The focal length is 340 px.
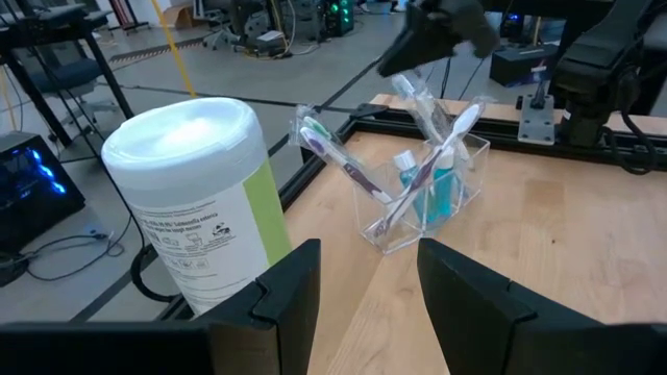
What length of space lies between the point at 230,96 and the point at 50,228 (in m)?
1.840

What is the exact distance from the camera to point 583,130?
0.486 meters

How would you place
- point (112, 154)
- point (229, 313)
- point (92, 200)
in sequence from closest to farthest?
1. point (229, 313)
2. point (112, 154)
3. point (92, 200)

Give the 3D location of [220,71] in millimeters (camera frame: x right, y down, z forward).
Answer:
(-1339, -1382, 3886)

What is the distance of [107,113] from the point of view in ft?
9.511

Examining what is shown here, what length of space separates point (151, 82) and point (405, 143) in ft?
13.142

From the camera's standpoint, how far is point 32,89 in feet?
7.225

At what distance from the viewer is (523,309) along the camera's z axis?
6.2 centimetres

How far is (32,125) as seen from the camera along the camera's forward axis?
2557 mm

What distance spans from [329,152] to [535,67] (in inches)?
120.04

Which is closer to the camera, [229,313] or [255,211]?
[229,313]

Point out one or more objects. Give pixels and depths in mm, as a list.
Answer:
- cup (438, 198): 411 mm

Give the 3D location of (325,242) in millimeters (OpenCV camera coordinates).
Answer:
(-13, 64, 423)

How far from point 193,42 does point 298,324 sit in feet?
18.701

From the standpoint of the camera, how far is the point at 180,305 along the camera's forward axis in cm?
35.0

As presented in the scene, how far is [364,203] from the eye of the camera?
47.4cm

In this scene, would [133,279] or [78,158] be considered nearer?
[133,279]

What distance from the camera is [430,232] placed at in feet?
1.371
